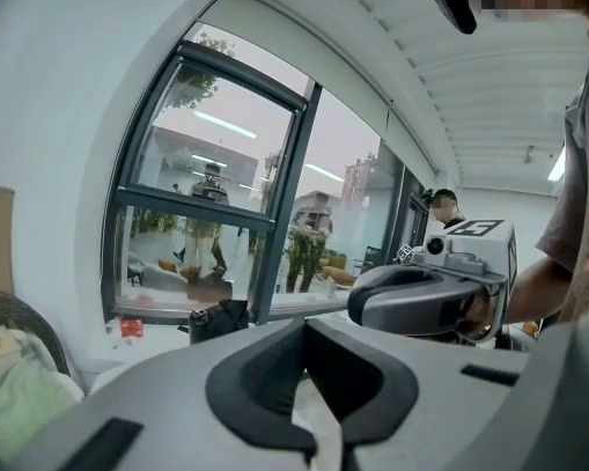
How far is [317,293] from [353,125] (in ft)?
4.916

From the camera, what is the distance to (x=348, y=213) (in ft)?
4.874

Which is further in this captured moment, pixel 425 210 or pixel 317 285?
pixel 425 210

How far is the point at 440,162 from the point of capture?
6.991 ft

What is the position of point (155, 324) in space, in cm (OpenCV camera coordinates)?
(-78.2, 49.7, 77.6)

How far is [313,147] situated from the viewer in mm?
1144

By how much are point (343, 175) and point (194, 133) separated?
1.089 m

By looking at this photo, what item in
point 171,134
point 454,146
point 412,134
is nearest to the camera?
point 171,134

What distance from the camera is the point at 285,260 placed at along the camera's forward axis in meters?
1.223

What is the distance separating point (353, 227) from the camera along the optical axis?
1.559m

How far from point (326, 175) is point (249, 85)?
805 mm

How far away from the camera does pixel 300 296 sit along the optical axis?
1.380m

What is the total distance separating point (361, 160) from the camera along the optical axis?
143.2 cm

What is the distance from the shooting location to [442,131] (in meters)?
1.724

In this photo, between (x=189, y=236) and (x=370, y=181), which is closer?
(x=189, y=236)

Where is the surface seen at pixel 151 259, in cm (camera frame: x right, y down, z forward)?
(-79.3, 13.4, 81.5)

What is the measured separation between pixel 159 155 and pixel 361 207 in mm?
1573

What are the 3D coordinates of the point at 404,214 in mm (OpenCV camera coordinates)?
(1405, -268, 1987)

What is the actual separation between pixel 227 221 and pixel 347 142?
1.126 meters

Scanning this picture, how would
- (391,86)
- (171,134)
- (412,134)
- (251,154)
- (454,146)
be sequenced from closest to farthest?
1. (171,134)
2. (251,154)
3. (391,86)
4. (412,134)
5. (454,146)

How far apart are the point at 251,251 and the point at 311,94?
1.161 m

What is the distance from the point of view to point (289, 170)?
3.443 feet

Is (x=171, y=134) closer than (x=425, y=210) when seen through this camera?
Yes
